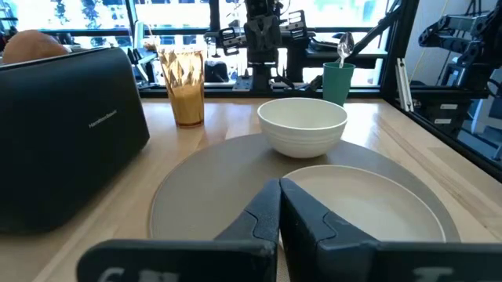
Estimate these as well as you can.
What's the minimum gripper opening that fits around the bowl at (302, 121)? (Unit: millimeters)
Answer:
approx. 128mm
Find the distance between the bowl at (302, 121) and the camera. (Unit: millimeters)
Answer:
approx. 505mm
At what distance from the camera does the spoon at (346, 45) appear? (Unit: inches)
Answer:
approx. 26.5in
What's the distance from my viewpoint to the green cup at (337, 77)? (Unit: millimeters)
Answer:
approx. 647mm
